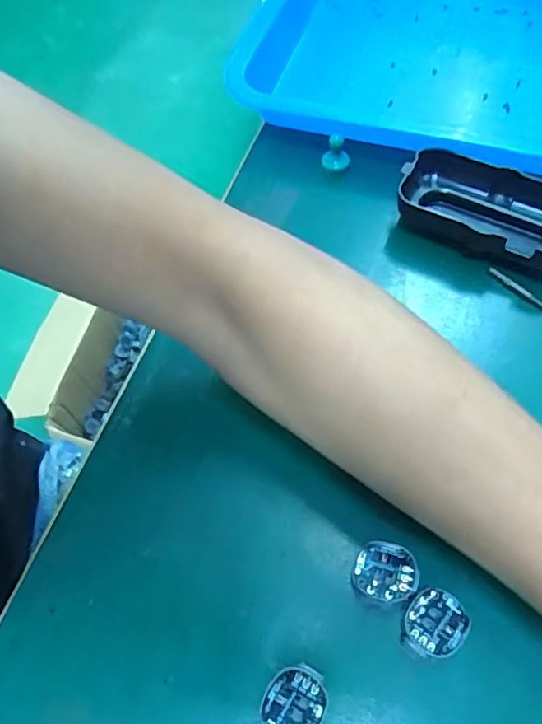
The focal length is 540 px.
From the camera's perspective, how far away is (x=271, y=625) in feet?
0.757

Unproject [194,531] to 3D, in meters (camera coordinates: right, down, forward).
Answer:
(-0.037, 0.082, 0.256)

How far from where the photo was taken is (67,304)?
0.785m

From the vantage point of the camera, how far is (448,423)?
181 millimetres

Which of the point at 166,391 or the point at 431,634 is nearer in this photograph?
the point at 431,634

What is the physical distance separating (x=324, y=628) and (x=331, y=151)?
284mm

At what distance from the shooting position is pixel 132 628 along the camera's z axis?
0.235 m

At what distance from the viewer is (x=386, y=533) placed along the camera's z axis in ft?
0.789

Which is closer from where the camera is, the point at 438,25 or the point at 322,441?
the point at 322,441

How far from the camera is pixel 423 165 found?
345 mm

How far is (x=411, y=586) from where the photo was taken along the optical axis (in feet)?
0.745

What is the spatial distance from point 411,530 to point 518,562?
0.221ft

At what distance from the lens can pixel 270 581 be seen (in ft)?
0.789

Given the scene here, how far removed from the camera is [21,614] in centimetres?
24.0

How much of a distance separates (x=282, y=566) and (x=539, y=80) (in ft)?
1.252

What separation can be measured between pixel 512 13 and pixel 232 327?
41.0cm

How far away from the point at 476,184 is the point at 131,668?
32.4 centimetres

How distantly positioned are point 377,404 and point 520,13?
0.422 meters

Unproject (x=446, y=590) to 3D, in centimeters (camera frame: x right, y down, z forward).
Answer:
(7.5, 9.9, 22.5)

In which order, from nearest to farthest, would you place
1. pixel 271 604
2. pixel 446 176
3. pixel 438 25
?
pixel 271 604 < pixel 446 176 < pixel 438 25

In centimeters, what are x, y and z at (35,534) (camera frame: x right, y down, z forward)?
(-18.2, 13.5, 41.8)

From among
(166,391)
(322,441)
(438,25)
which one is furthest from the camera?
(438,25)
